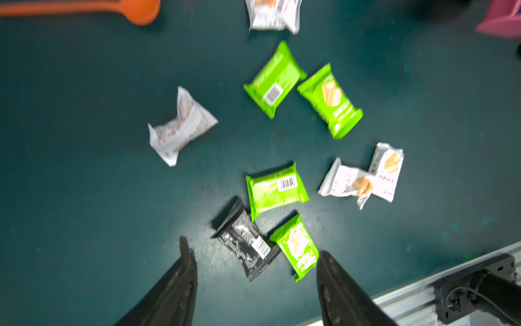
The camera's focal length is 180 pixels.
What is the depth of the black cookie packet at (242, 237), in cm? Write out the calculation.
True size ≈ 8.0 cm
Edge pixels: (225, 218), (267, 265)
Size in the image = √((267 − 225)² + (265 − 218)²) = 63 px
Distance = focal length × true size / size in the image = 180 × 8.0 / 63 = 22.9 cm
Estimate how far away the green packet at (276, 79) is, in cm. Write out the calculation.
True size ≈ 7.4 cm
Edge pixels: (257, 103), (294, 59)
Size in the image = √((294 − 257)² + (103 − 59)²) = 57 px
Distance = focal length × true size / size in the image = 180 × 7.4 / 57 = 23.4 cm
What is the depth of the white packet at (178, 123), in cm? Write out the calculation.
True size ≈ 6.5 cm
Edge pixels: (154, 148), (199, 103)
Size in the image = √((199 − 154)² + (148 − 103)²) = 64 px
Distance = focal length × true size / size in the image = 180 × 6.5 / 64 = 18.3 cm
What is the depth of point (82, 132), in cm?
19.9
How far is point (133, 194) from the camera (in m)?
0.211
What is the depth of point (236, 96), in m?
0.237
